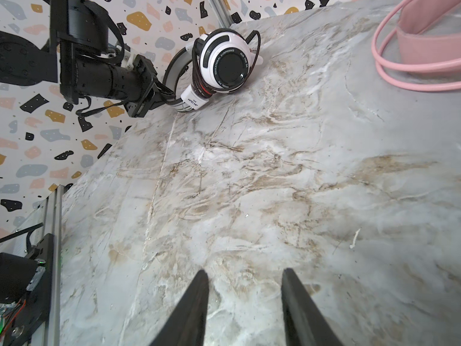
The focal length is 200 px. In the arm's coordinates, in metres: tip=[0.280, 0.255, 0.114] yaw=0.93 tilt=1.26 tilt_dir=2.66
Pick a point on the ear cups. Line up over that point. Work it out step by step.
Ear cups: at (226, 67)
Going straight down, the gripper lands at: (298, 314)
Gap right in the picture ≈ -0.045 m
Gap up in the picture ≈ 0.326 m
Picture right, in the arm's axes = (cos(yaw), sin(yaw)) = (cos(0.93), sin(0.93)) = (0.598, 0.802)
Picture up, in the arm's axes = (-sin(yaw), cos(yaw)) = (-0.802, 0.598)
Move = gap right × picture right + gap up × picture up = -0.045 × (0.598, 0.802) + 0.326 × (-0.802, 0.598) = (-0.288, 0.159) m
New position = tip + move = (0.280, 0.255) + (-0.288, 0.159) = (-0.008, 0.414) m
Distance to move = √((-0.288)² + 0.159²) = 0.329 m
Lined up before moving (within 0.02 m)? 0.329 ≥ 0.02, so no
